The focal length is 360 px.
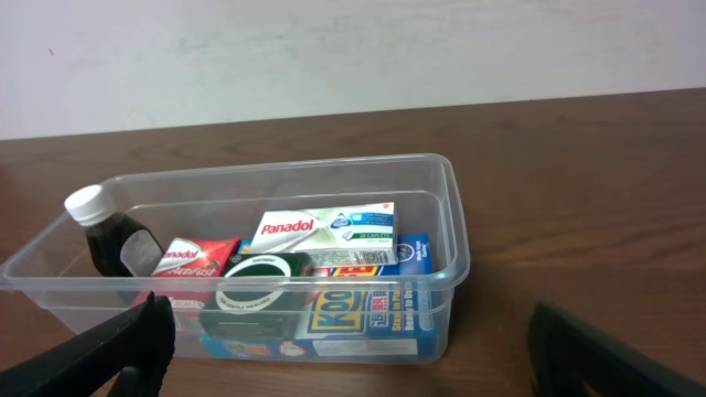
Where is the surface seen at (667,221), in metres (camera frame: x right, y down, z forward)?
(0.285, 0.022, 0.317)

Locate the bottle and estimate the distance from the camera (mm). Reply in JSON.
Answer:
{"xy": [105, 238], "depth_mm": 295}

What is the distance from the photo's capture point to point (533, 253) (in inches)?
12.26

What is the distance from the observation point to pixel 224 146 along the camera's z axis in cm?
59.1

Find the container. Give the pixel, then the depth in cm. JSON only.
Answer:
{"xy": [442, 163], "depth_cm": 27.3}

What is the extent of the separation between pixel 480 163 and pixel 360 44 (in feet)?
0.869

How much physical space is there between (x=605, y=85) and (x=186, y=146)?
0.668 meters

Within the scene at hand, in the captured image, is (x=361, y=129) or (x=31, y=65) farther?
(x=31, y=65)

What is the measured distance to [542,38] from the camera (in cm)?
49.9

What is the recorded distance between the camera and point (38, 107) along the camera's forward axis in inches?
29.04

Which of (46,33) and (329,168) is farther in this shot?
(46,33)

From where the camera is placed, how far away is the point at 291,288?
0.657ft

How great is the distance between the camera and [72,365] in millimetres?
62

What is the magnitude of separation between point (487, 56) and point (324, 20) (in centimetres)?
24.7

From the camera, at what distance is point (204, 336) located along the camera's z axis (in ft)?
0.842

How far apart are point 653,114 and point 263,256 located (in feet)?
1.733

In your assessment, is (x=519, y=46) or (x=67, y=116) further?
(x=67, y=116)

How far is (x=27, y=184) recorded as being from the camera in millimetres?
595

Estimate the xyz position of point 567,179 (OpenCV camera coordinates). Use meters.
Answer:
(0.237, -0.019, 0.386)
